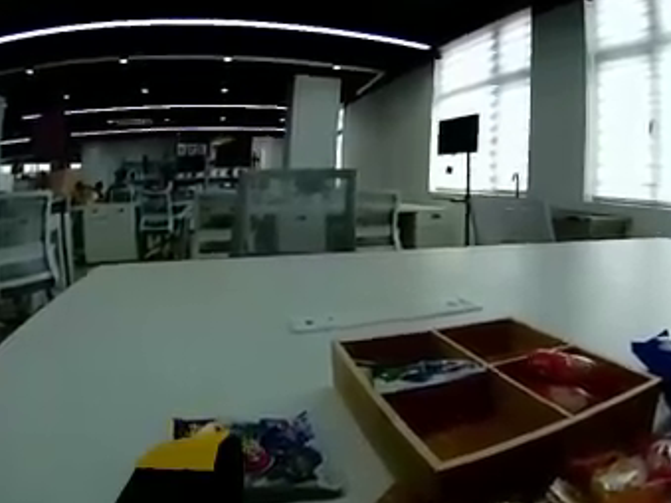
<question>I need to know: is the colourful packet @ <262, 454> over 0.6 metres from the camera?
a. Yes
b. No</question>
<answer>b</answer>
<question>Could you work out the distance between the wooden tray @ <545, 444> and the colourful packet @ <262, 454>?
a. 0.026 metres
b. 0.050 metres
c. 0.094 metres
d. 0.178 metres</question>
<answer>d</answer>
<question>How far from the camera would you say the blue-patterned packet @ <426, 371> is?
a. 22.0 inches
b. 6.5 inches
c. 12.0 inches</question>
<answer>c</answer>
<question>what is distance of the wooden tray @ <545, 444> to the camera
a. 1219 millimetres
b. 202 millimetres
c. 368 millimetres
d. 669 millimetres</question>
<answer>b</answer>
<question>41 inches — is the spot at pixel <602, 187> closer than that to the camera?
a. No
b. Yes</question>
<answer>a</answer>
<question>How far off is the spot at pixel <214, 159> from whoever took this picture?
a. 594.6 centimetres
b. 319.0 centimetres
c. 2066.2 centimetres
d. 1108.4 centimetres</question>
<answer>a</answer>
